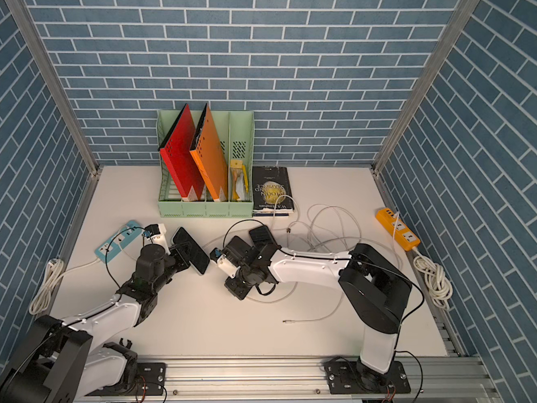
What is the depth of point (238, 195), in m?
1.107
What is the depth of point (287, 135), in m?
1.152
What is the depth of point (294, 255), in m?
0.613
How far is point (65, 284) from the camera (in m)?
0.923
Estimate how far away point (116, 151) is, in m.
1.221
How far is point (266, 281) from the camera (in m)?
0.677
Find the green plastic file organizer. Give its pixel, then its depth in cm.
(234, 130), 109.0 cm
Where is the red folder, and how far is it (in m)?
(175, 148), 0.885 m
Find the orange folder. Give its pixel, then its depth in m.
(206, 150), 0.961 m
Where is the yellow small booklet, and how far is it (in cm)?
(240, 177), 114.1 cm
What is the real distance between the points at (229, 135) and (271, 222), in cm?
35.9
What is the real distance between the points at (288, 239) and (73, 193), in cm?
81.1
